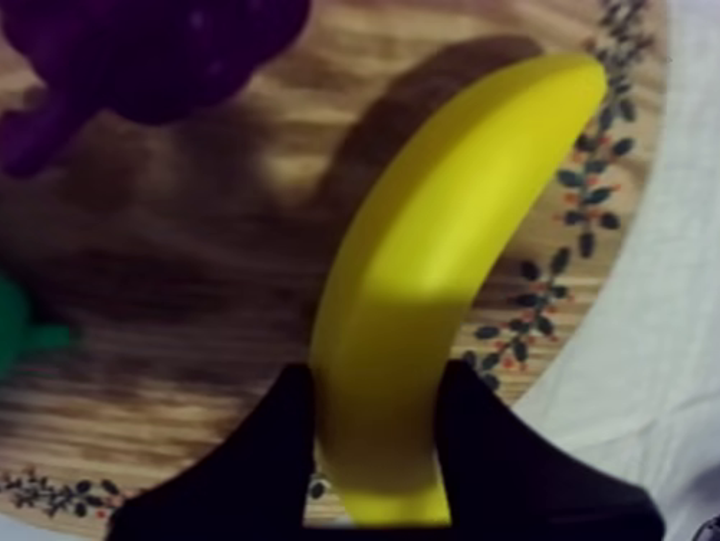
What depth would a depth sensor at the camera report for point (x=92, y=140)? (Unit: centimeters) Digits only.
12.9
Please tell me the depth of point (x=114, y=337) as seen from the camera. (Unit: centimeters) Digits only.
15.7
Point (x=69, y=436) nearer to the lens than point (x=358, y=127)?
No
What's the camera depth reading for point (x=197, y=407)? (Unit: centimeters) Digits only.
17.1
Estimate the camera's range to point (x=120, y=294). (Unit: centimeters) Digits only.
15.1
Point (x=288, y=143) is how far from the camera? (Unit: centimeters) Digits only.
13.9
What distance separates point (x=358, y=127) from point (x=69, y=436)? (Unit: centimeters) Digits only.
14.1
